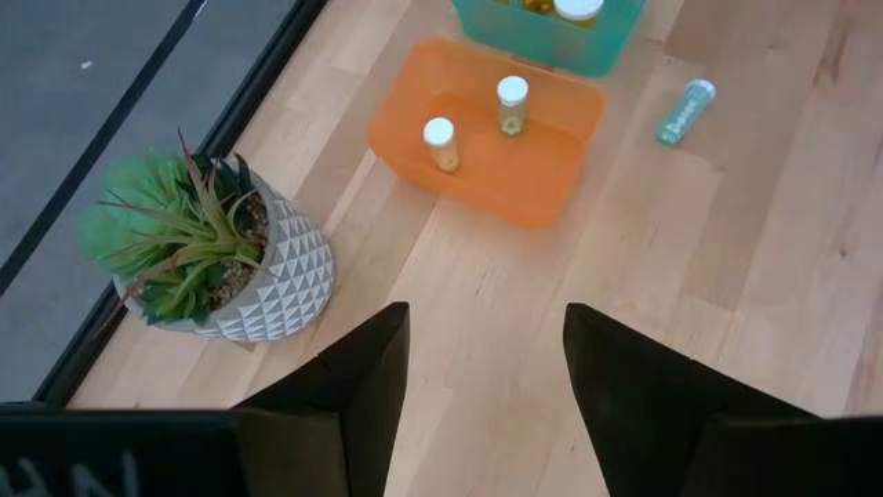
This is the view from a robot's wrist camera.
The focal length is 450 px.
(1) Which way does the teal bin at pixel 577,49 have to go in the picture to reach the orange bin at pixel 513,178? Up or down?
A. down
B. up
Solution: A. down
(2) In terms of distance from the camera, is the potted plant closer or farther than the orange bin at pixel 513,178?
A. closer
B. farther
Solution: A. closer
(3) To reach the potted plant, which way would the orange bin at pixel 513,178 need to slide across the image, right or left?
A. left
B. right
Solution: A. left
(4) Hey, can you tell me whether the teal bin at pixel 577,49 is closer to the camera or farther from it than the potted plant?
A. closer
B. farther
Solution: B. farther
